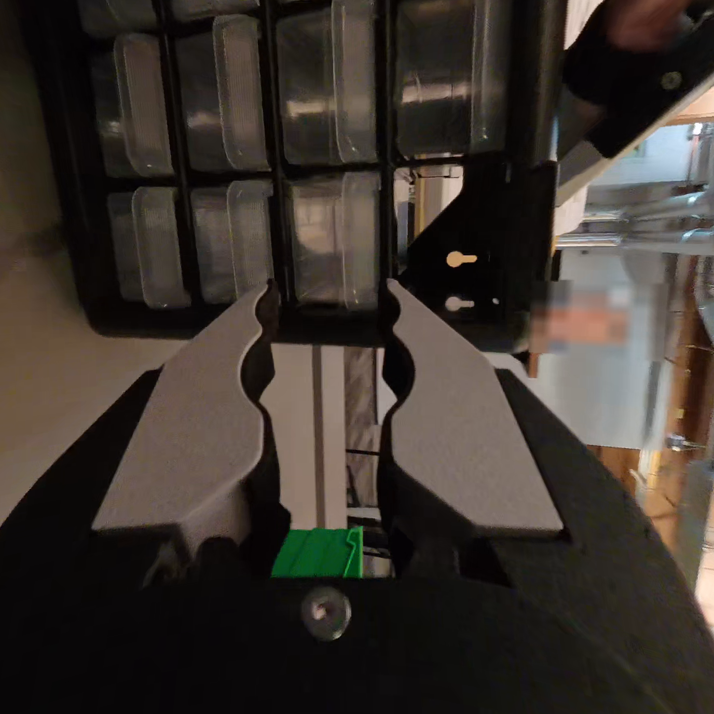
(1) For this image, determine the depth of the drawer at (330, 240). Roughly is fine.
Solution: Approx. 172 mm.
(2) Which is further off, the spot at (207, 310) or the spot at (567, 376)?
Solution: The spot at (567, 376).
(3) is the spot at (482, 540) behind the spot at (277, 410) depth-wise
Solution: Nope.
(4) The spot at (346, 177) — depth? Roughly is fine.
Solution: Approx. 162 mm.
(5) Tell me the distance from the viewpoint to the spot at (47, 115). Roughly is fine.
Solution: Approx. 168 mm.
(6) How far away from the viewer does the spot at (444, 282) sit? Roughly is fine.
Solution: Approx. 190 mm.
